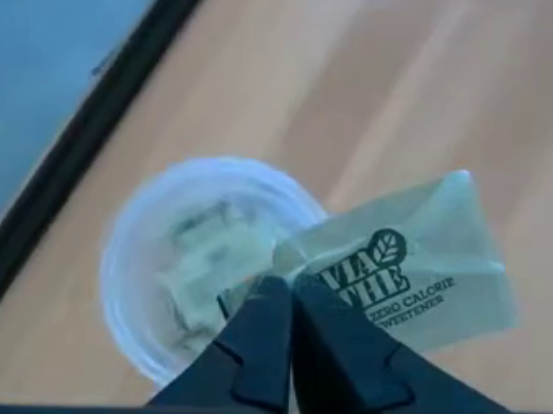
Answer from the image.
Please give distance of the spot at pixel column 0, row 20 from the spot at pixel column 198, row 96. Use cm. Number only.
138.8

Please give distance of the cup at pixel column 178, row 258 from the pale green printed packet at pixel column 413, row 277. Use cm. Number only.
17.4

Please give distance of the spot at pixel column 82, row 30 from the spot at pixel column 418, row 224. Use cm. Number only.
146.7

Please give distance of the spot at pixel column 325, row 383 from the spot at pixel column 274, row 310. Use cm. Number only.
1.6

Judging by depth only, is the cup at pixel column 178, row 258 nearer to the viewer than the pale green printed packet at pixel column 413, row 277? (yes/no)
No

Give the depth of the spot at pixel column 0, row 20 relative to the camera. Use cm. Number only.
143.4

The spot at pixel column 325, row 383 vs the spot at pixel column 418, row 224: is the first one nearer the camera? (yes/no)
Yes

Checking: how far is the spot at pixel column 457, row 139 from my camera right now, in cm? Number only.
32.7

